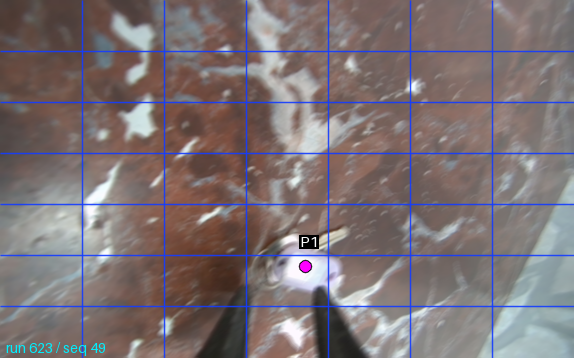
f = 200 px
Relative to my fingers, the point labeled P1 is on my right.
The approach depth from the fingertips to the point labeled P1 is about 1.6 centimetres.
